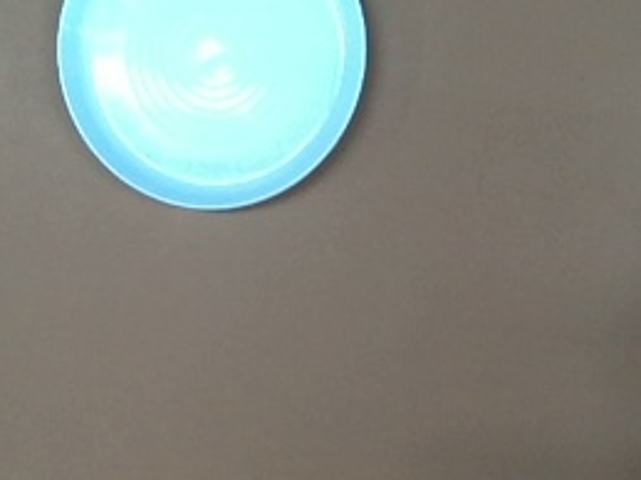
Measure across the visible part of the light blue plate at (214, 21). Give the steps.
Actual span ≈ 18.4 cm
Edges: (58, 49), (365, 49)
Span in the image = 365 - 58 = 307 px
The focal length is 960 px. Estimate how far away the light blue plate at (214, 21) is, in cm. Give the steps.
Distance from the camera = focal length * actual span / span in the image = 960 * 18.4 / 307 = 57.5 cm
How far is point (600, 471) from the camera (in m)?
0.605
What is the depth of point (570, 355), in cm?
59.6
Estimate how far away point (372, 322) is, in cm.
60.3
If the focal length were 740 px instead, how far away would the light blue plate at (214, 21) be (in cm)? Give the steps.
Distance from the camera = focal length * actual span / span in the image = 740 * 18.4 / 307 = 44.4 cm
